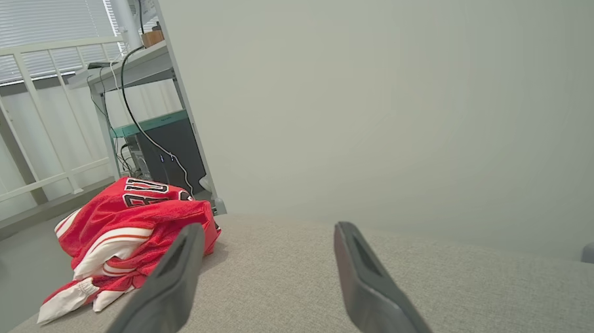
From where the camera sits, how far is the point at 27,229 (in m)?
1.967

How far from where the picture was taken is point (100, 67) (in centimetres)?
128.7

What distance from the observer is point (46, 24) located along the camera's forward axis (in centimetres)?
199.5

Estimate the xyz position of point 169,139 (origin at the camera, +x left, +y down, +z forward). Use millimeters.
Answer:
(685, -148, 1693)

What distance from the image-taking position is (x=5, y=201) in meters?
1.872

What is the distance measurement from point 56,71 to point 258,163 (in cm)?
189.3

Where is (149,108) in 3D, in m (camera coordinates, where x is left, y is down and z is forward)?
(1.153, -0.455, 2.468)

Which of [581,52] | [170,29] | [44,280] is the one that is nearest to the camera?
[581,52]

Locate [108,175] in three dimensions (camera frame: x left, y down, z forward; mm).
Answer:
(1407, 63, 2281)

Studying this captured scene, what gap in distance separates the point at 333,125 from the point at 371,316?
66.3cm

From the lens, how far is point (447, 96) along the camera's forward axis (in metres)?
0.584

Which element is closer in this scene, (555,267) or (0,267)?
(555,267)

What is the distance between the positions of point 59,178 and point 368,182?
2.219 metres

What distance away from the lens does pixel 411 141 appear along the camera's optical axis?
640mm

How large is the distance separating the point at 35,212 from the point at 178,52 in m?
1.869

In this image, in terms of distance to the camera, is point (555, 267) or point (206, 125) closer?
point (555, 267)

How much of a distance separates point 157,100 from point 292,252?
96.17 inches

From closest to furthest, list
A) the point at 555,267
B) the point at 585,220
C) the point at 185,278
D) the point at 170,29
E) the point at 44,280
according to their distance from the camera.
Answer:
the point at 185,278, the point at 555,267, the point at 585,220, the point at 170,29, the point at 44,280

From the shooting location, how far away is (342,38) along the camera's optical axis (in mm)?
654

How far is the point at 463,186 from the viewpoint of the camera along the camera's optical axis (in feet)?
2.004

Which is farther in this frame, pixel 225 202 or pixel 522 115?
pixel 225 202

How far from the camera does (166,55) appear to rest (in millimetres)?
1051

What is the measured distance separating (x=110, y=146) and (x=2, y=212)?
3.358 feet
